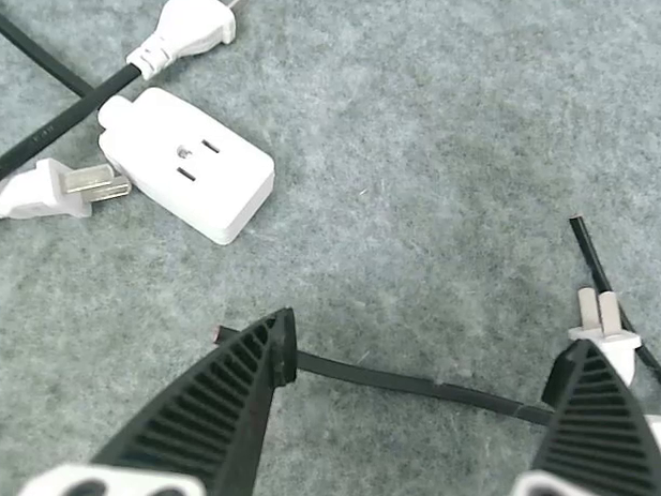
From where this photo was taken, how far away is the loose plug at (602, 328) in metres? Return JSON.
=> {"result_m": 0.17}
At what distance from the camera does pixel (377, 385) appear in metres? Return JSON.
=> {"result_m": 0.17}
Pixel (179, 50) — depth in metres? Return JSON.
=> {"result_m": 0.17}
